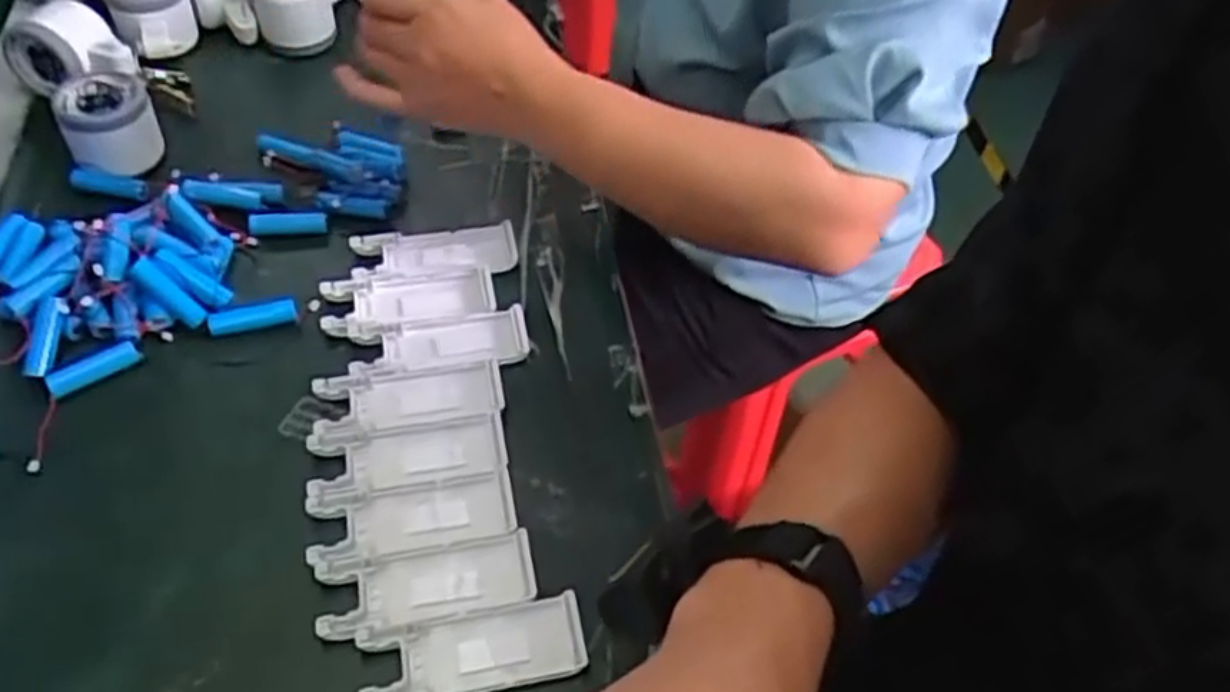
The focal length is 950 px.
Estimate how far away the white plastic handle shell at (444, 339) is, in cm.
56.2
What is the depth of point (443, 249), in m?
0.602
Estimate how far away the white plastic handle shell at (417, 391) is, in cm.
53.6
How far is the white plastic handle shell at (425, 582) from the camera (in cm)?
46.6
